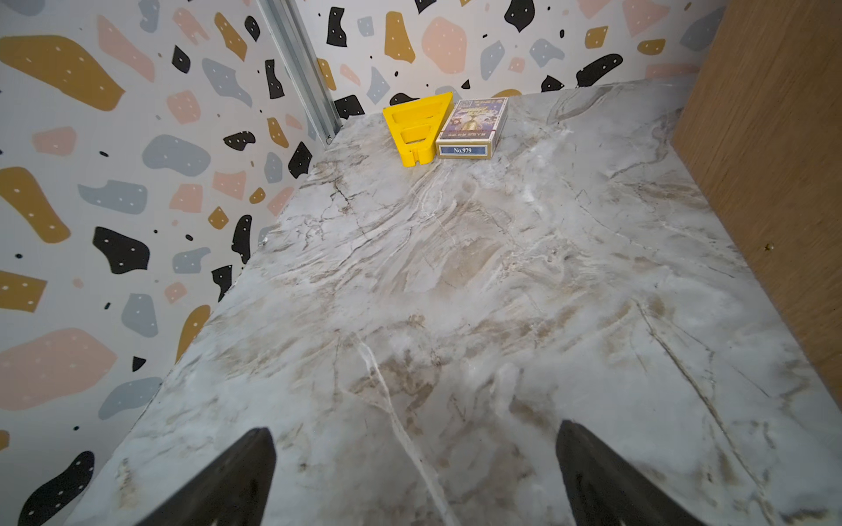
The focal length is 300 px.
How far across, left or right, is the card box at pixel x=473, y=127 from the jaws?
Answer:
Should be 6.2cm right.
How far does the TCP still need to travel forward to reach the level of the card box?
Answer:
28.8cm.
